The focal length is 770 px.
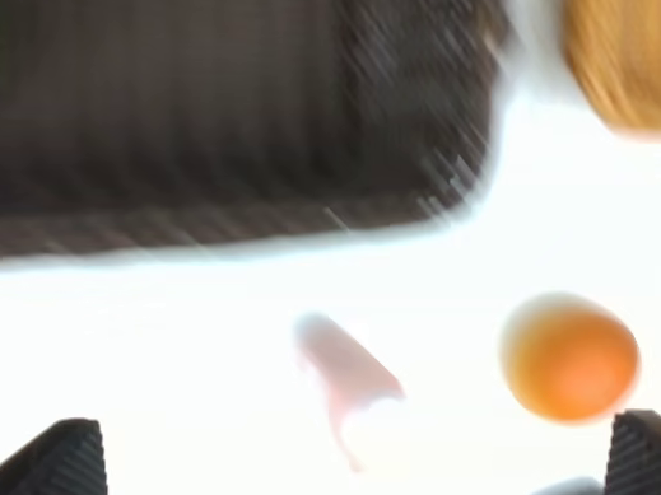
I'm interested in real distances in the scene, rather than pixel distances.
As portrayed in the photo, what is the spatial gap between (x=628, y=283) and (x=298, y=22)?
8.42 inches

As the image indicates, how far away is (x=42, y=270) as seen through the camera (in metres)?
0.331

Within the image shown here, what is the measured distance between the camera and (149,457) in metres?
0.344

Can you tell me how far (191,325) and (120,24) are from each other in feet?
0.444

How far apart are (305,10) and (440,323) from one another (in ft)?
0.530

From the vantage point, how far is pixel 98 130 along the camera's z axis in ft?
1.109

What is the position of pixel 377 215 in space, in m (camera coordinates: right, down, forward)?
(0.018, -0.012, 0.303)

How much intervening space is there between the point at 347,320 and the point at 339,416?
45 millimetres

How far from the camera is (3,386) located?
328mm

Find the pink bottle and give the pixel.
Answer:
(349,379)

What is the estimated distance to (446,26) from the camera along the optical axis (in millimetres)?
313

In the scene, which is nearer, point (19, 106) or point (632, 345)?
point (19, 106)

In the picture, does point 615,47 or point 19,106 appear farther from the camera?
point 615,47

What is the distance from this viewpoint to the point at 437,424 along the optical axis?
0.378 meters

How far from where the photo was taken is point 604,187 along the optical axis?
1.312 feet

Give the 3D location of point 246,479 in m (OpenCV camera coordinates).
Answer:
(-0.038, 0.106, 0.355)

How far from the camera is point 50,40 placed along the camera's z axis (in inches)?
13.06
